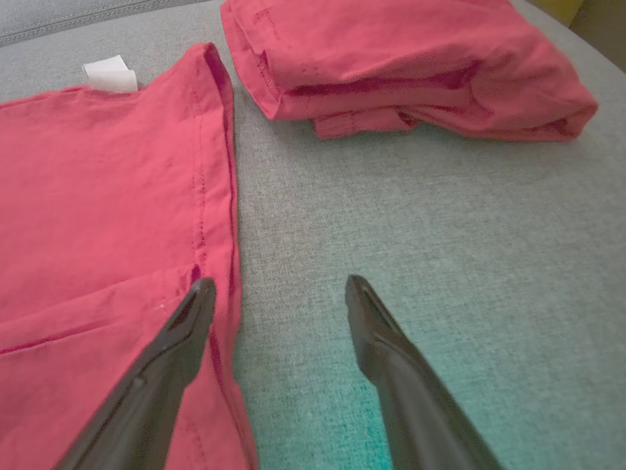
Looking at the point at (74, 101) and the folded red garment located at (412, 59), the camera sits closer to the folded red garment located at (412, 59).
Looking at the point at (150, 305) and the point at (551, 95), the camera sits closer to the point at (150, 305).
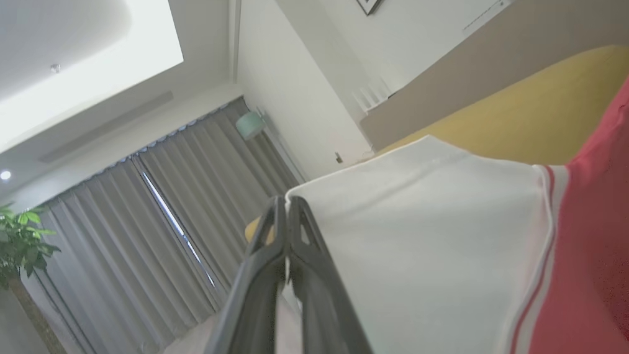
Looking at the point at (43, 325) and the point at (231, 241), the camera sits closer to the point at (43, 325).
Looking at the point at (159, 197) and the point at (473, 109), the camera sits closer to the point at (473, 109).
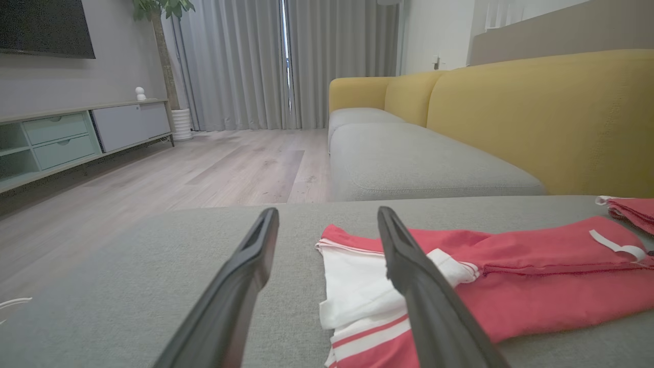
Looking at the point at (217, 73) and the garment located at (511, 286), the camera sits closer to the garment located at (511, 286).
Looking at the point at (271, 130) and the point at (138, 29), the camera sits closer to the point at (138, 29).
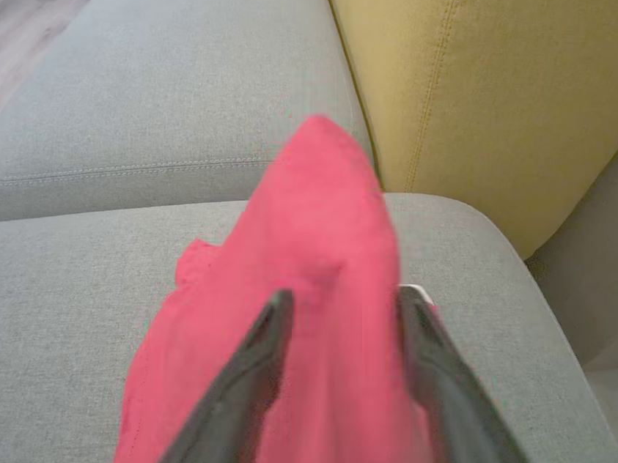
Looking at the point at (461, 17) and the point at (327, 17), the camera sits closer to the point at (461, 17).
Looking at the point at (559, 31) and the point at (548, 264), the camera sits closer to the point at (559, 31).
